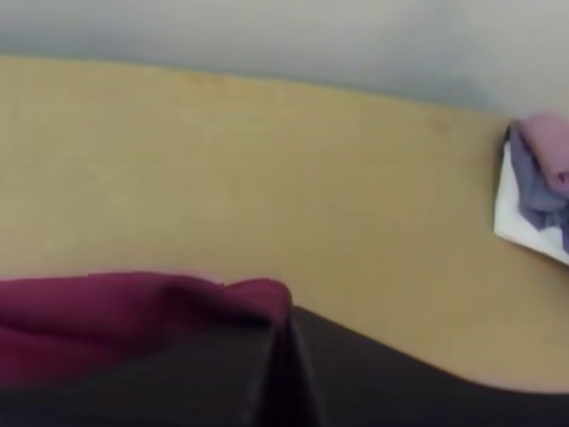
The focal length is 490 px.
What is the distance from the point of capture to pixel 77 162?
15.29 inches

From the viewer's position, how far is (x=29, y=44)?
438 mm

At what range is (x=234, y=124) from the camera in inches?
19.19

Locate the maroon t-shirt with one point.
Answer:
(19,341)

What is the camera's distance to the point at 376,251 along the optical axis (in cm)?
47.2

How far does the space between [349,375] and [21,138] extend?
40.1 cm

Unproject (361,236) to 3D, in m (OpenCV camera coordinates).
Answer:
(0.075, 0.022, 0.475)

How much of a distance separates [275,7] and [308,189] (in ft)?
0.699

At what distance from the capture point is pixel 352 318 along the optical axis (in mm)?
418

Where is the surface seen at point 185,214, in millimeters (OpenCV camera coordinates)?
(-83, 1, 406)

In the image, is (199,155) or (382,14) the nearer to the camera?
(199,155)

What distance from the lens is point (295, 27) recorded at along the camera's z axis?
550 mm

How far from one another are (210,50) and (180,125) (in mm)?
132

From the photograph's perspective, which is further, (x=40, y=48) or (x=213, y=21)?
(x=213, y=21)

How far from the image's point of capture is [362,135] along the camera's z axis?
56.4cm

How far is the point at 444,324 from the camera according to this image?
1.506 feet

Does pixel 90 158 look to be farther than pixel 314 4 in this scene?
No

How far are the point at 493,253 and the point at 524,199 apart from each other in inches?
3.10
